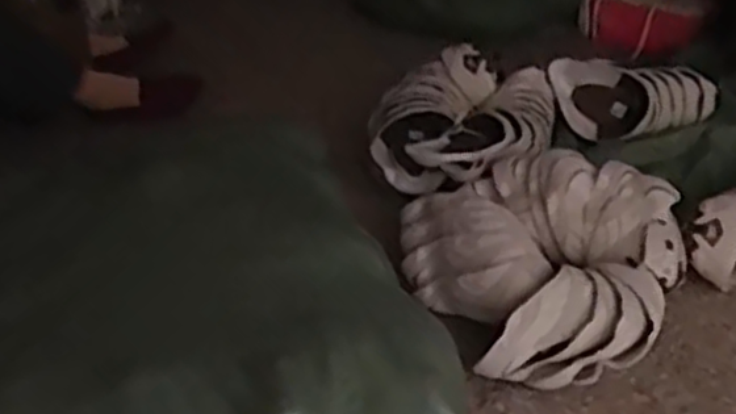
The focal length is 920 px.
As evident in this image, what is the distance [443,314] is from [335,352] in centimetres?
43.8

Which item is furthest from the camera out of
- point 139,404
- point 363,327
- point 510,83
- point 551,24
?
point 551,24

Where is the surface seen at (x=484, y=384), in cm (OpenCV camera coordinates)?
(14.6, 22.1, 115.0)

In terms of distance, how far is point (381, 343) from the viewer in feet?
2.92

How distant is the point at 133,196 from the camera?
39.61 inches

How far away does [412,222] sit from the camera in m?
1.33

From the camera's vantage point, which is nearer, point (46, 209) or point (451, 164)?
point (46, 209)

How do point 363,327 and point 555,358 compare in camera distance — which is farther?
point 555,358

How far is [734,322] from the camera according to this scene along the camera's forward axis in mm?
1270

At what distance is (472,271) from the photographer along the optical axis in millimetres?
1213

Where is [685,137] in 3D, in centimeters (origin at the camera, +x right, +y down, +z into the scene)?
(55.1, -12.1, 157.1)

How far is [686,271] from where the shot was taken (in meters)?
1.29

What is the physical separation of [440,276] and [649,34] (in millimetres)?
973

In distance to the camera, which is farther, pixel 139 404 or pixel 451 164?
pixel 451 164

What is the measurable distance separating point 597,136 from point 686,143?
0.514 ft

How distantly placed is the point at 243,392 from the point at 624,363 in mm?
598

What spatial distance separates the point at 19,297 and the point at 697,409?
2.652 ft

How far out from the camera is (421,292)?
1269 millimetres

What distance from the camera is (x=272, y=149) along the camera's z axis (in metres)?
1.19

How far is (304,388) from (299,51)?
100.2 cm

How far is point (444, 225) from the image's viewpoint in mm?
1261

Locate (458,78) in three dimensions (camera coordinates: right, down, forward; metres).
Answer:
(0.156, -0.222, 1.577)

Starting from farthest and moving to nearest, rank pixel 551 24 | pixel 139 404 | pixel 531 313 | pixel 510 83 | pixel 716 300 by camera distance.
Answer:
pixel 551 24
pixel 510 83
pixel 716 300
pixel 531 313
pixel 139 404
